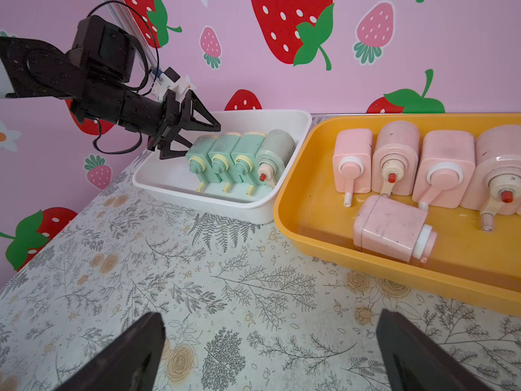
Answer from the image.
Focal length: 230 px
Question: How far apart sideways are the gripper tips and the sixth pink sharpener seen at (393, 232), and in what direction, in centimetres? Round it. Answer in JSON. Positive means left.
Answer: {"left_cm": -13}

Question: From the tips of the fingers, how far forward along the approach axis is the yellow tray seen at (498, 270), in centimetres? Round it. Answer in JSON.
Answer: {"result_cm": 13}

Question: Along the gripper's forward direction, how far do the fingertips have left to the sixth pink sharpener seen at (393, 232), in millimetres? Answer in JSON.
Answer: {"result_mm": 134}

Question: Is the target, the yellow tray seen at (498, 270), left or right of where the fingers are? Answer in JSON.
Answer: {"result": "right"}

